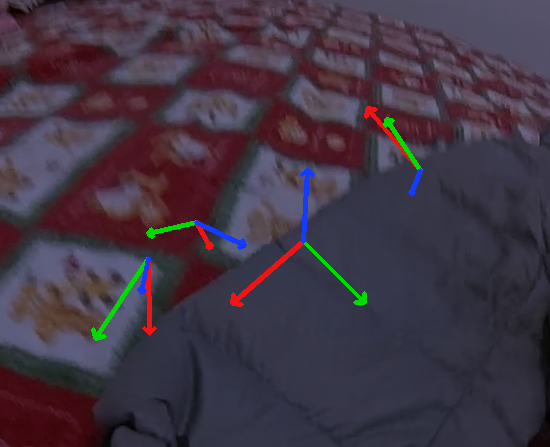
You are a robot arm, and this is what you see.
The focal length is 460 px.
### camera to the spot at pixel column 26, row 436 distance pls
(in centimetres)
13.0

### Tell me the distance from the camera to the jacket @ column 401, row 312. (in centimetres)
20.2

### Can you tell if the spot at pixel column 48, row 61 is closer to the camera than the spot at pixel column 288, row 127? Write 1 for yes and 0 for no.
0

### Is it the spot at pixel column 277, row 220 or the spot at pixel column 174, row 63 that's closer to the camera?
spot at pixel column 277, row 220

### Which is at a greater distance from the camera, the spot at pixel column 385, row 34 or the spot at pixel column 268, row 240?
spot at pixel column 385, row 34

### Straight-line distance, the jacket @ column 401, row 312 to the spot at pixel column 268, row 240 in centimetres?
8.8

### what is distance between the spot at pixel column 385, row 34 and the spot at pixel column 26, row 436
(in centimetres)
97.5

